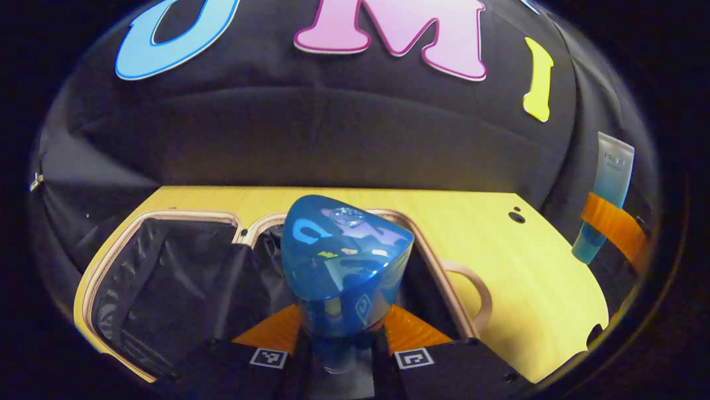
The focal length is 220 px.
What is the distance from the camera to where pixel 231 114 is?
11.90 inches

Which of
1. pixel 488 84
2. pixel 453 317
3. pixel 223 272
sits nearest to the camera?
pixel 453 317

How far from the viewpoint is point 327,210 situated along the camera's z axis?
0.082 metres

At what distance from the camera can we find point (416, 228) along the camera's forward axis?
278 mm

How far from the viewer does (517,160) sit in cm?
47.9

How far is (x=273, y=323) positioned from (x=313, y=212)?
7.4 centimetres

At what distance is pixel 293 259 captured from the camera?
69 mm

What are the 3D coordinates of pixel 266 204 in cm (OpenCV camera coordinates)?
(-19.0, 1.2, 43.2)

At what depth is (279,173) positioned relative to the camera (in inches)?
17.59

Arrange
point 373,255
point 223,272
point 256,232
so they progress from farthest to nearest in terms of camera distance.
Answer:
point 256,232
point 223,272
point 373,255

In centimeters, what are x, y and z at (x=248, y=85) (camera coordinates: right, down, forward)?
(-17.0, -21.2, 26.7)

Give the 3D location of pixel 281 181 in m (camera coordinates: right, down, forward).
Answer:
(-0.170, -0.048, 0.471)

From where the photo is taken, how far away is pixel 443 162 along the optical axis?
1.522 ft

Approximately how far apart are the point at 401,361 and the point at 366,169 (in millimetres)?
428

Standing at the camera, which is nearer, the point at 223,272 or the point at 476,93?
the point at 223,272

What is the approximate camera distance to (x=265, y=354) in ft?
0.179

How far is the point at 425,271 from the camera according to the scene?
0.228 metres

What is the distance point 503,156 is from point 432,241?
0.354 m

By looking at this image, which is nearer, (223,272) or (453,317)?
(453,317)

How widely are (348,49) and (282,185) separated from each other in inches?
14.50

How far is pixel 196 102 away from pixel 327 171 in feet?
1.053

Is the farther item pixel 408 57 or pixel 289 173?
pixel 289 173

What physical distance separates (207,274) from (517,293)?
1.579ft
